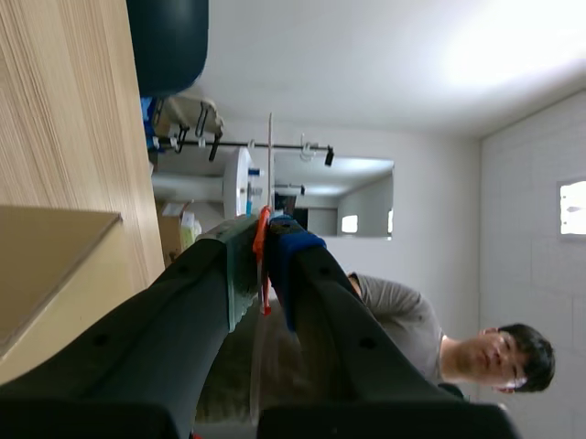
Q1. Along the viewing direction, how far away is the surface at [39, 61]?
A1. Roughly 27.5 cm from the viewpoint.

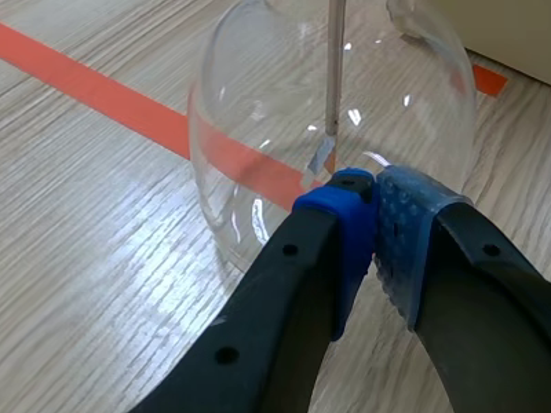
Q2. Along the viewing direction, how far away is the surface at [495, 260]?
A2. Roughly 8.7 cm from the viewpoint.

